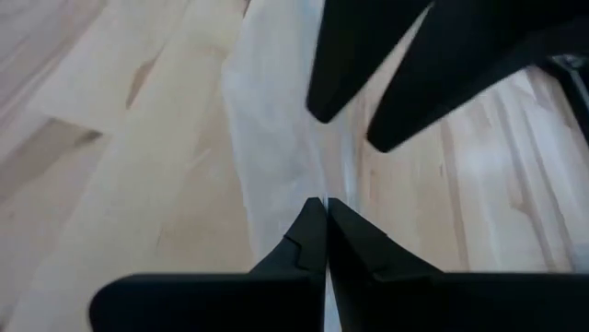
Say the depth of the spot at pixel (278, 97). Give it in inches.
9.3 inches

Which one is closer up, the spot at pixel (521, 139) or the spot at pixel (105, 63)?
the spot at pixel (105, 63)

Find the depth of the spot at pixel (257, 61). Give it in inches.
9.5 inches

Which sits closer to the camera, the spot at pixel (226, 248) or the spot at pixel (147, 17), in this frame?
the spot at pixel (226, 248)

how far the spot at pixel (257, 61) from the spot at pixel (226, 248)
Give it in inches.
5.9 inches

